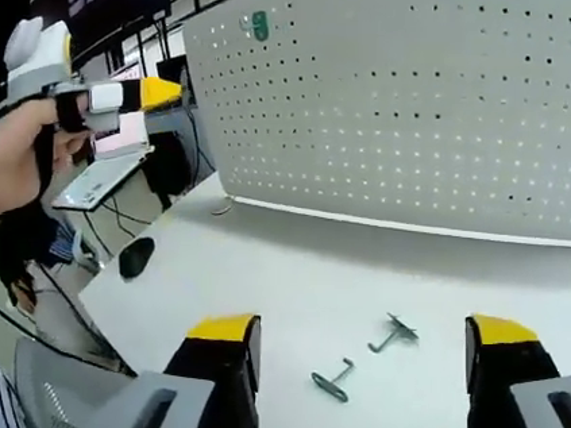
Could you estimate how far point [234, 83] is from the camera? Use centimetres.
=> Point [234, 83] sits about 42.2 centimetres away.
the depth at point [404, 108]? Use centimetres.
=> 29.7 centimetres or so.
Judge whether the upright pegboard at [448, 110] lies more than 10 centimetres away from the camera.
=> yes
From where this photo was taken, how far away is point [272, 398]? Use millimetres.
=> Point [272, 398] sits about 252 millimetres away.
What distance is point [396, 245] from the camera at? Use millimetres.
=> Maybe 380 millimetres.
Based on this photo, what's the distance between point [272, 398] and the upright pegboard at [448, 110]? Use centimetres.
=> Roughly 37.0 centimetres.
